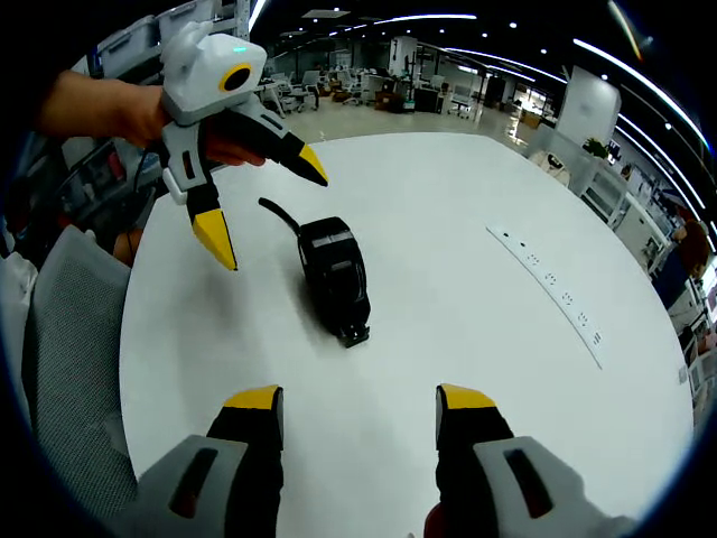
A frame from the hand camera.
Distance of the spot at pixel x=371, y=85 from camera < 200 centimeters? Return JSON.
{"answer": false}
